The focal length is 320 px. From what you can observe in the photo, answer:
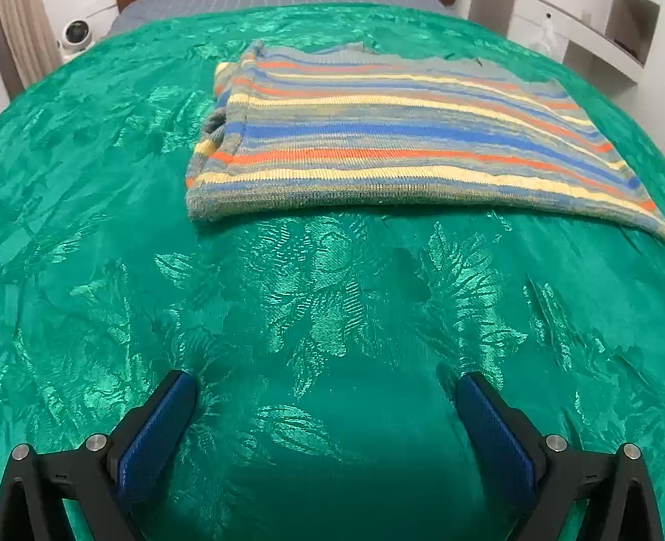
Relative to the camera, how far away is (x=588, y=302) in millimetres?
111

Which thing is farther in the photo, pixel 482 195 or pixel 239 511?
pixel 482 195

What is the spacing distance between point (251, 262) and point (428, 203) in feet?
0.263

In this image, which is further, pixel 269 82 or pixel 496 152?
pixel 269 82

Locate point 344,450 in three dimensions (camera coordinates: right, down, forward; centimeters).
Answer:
(0.4, 5.1, 7.9)

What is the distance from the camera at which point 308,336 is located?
9.9cm

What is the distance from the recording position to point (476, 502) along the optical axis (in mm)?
69

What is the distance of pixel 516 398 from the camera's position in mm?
89

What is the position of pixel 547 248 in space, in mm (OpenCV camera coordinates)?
(104, -12, 127)

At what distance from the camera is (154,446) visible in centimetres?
6.4

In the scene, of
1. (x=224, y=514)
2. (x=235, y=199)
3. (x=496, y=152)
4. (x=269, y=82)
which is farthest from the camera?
(x=269, y=82)

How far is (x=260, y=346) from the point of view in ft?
0.315

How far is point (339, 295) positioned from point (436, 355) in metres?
0.039

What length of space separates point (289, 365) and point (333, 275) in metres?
0.036

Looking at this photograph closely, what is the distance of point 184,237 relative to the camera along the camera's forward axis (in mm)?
120

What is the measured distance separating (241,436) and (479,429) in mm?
70

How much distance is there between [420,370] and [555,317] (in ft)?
0.223

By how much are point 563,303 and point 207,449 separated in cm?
14.7

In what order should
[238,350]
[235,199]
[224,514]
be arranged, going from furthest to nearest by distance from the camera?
[235,199]
[238,350]
[224,514]

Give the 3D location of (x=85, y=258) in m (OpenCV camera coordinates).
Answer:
(-0.113, -0.007, 0.112)

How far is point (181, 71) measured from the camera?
0.257 meters

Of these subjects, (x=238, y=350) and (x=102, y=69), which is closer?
(x=238, y=350)

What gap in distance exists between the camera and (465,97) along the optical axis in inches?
8.32
